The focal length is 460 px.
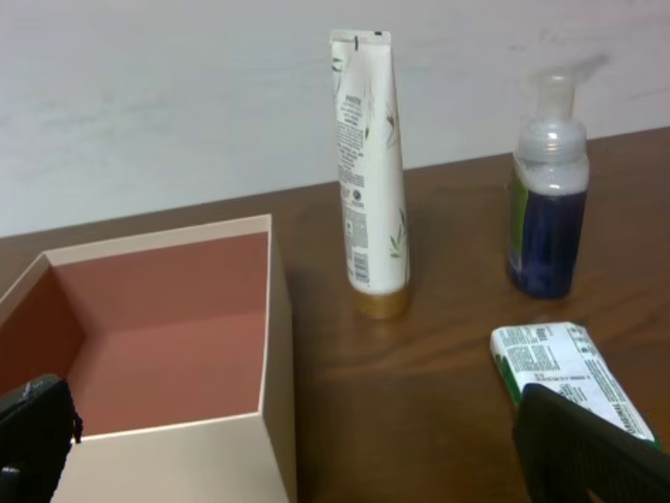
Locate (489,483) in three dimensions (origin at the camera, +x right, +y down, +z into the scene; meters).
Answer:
(0.081, 0.123, 0.251)

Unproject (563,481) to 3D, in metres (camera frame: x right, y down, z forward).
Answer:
(0.040, 0.041, 0.086)

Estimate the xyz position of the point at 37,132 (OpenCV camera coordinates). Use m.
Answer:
(-0.371, -0.149, 0.535)

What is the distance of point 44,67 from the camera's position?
1.632 feet

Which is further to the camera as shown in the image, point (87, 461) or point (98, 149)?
point (98, 149)

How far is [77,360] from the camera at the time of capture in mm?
365

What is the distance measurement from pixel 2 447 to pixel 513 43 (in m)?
0.608

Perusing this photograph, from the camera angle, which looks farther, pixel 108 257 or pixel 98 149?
pixel 98 149

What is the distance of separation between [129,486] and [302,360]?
0.159m

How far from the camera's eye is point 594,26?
549 millimetres

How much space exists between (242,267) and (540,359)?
0.218m

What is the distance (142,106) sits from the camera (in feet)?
1.749

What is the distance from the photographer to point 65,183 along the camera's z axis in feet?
1.883

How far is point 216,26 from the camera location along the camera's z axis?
19.56 inches

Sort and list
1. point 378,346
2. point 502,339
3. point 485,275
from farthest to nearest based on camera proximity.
point 485,275, point 378,346, point 502,339

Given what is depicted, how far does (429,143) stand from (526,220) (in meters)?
0.280

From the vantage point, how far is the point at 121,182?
58.1 centimetres

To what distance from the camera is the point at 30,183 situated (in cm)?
56.9

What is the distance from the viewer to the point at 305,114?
560 mm

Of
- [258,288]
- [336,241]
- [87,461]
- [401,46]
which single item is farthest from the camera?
[401,46]

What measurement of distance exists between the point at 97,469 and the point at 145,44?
46.4 centimetres

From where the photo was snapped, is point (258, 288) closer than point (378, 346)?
No

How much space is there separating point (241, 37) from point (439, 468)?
0.465 meters
